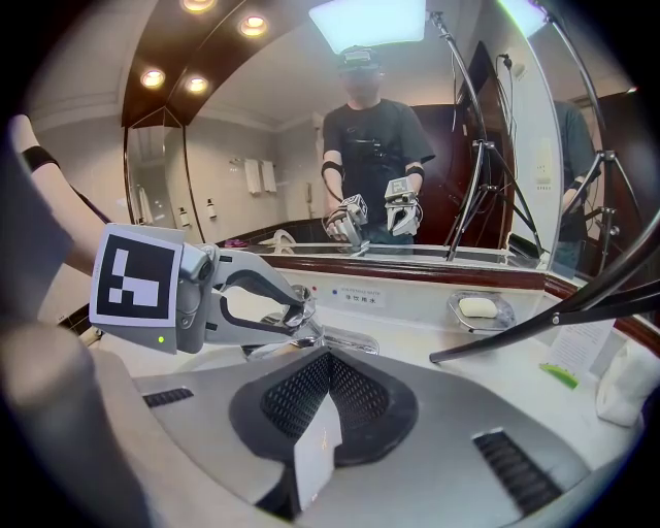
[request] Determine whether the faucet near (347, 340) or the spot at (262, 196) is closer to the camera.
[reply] The faucet near (347, 340)
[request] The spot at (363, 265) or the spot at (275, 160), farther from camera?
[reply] The spot at (275, 160)
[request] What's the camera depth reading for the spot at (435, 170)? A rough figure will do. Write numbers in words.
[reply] One hundred centimetres
